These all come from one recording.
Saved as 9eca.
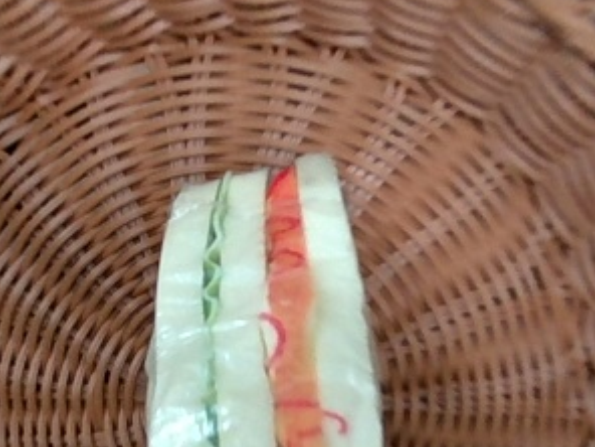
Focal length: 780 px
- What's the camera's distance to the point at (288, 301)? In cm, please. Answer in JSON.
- {"answer_cm": 17.6}
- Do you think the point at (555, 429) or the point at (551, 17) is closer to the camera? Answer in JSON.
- {"answer": "point at (551, 17)"}
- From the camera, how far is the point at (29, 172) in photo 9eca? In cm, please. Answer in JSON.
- {"answer_cm": 23.9}
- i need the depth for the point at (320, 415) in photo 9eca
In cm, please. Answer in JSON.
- {"answer_cm": 15.6}
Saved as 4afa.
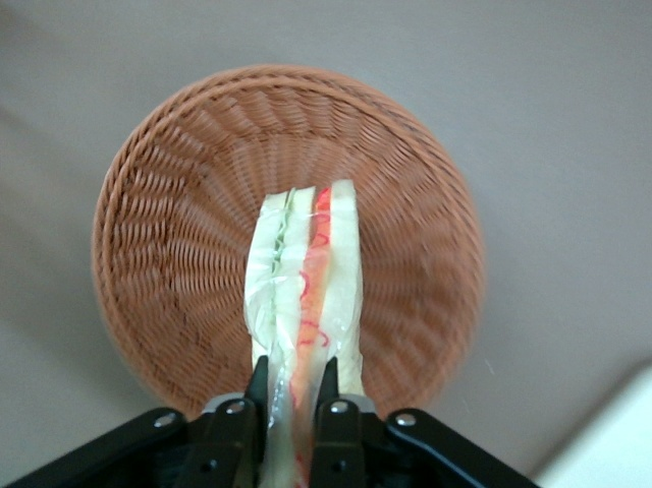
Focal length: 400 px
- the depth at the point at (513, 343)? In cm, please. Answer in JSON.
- {"answer_cm": 33.4}
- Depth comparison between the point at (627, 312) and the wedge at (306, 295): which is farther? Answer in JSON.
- {"answer": "point at (627, 312)"}
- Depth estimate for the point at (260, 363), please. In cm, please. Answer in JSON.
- {"answer_cm": 14.8}
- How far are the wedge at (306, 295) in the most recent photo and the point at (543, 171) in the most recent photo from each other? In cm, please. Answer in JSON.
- {"answer_cm": 24.3}
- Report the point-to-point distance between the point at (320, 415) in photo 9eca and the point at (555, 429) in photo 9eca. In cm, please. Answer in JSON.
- {"answer_cm": 10.6}
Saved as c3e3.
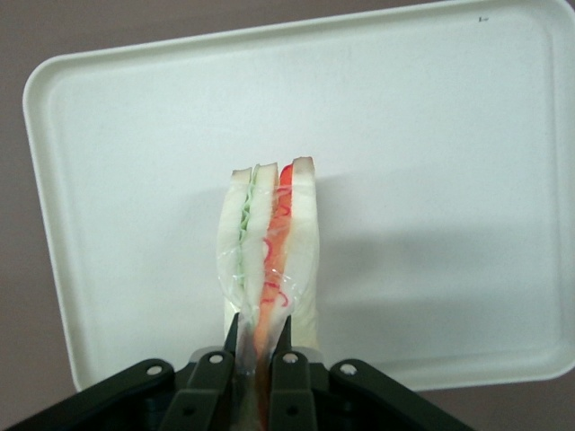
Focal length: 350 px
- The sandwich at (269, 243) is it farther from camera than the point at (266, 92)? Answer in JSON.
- {"answer": false}
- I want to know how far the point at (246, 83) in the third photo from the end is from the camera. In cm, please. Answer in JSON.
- {"answer_cm": 23.3}
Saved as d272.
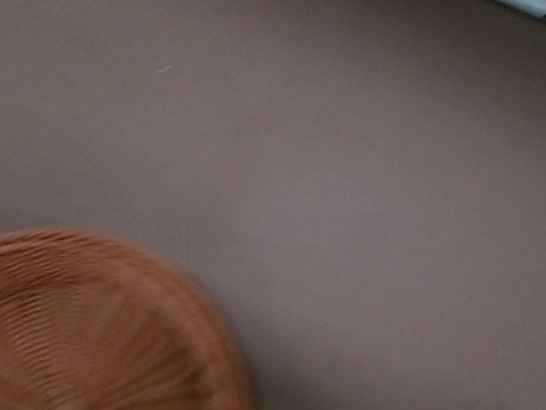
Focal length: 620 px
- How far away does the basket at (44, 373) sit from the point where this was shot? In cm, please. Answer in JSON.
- {"answer_cm": 49.7}
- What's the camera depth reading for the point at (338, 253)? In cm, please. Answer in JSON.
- {"answer_cm": 50.3}
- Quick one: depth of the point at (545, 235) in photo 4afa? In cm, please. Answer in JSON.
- {"answer_cm": 31.3}
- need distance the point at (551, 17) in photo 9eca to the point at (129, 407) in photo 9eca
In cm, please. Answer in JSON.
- {"answer_cm": 16.4}
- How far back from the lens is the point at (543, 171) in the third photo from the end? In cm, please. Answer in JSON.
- {"answer_cm": 30.3}
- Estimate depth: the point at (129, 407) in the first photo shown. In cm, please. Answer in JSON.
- {"answer_cm": 24.3}
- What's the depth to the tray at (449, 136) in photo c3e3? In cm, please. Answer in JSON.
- {"answer_cm": 24.7}
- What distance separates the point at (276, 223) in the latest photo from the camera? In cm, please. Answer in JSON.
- {"answer_cm": 50.8}
